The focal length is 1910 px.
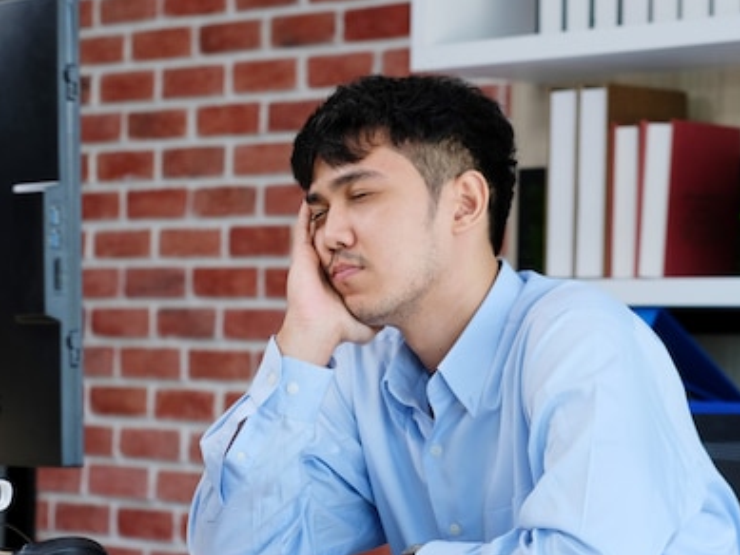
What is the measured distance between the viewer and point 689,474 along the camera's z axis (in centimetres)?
192

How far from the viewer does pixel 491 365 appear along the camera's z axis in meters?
2.06

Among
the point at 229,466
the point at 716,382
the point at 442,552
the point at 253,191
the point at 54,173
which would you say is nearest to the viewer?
the point at 54,173

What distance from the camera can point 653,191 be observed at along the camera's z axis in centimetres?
259

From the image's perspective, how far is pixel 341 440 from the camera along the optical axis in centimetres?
218

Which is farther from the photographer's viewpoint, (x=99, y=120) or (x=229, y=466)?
(x=99, y=120)

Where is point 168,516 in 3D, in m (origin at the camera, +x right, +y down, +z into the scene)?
(-0.37, 0.44, 3.49)

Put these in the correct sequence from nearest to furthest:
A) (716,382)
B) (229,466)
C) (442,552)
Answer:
(442,552)
(229,466)
(716,382)

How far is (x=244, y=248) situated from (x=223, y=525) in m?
1.38

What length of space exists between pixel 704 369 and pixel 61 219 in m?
1.26

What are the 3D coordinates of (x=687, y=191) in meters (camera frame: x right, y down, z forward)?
(0.43, -0.12, 2.61)

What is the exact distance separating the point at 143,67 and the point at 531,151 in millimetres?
982

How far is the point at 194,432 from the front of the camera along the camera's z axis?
3.47m

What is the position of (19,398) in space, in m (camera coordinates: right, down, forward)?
(-0.27, 0.09, 1.49)

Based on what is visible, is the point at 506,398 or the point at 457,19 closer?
the point at 506,398

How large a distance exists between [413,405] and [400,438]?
0.05m

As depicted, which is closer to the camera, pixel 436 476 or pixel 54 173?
pixel 54 173

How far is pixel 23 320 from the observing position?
1.47m

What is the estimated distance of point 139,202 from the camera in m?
3.60

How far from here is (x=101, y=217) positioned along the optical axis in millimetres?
3662

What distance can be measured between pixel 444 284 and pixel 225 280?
1.32 meters

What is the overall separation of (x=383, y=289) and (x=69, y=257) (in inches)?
29.1

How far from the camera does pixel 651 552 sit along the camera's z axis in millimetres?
1809
